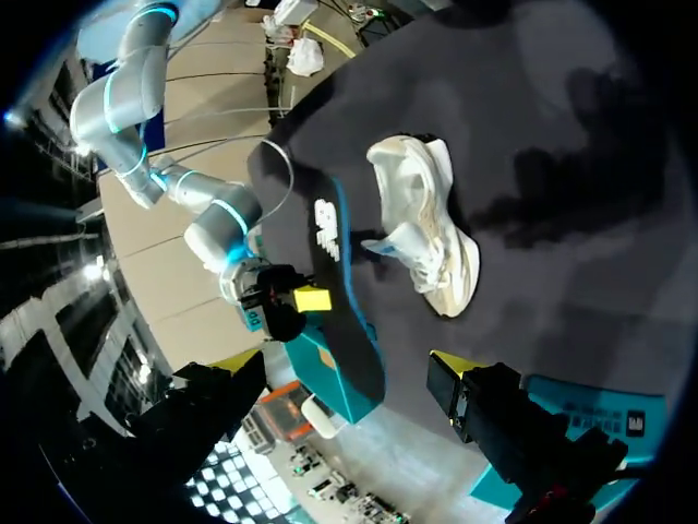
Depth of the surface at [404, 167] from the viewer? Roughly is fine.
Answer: 33 centimeters
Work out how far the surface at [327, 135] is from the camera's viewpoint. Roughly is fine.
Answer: 49 centimeters
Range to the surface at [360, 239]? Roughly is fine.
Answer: 53 centimeters
